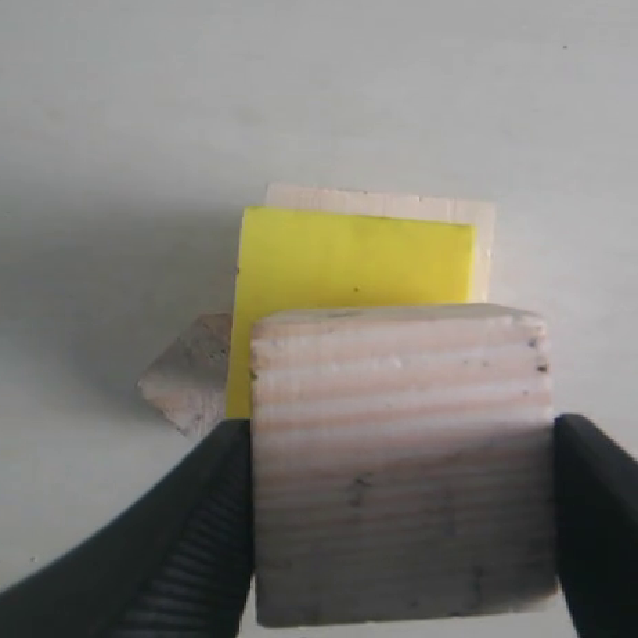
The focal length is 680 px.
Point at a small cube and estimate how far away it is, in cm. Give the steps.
Pixel: (435, 392)
Edges: (254, 469), (551, 459)
Apparent size = sqrt((551 - 254)^2 + (469 - 459)^2) = 297 px
Actual size: about 4.7 cm
Depth = focal length * actual size / apparent size = 680 * 4.7 / 297 = 10.8 cm
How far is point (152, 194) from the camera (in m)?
0.328
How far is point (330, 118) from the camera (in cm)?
32.2
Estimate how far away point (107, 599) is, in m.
0.068
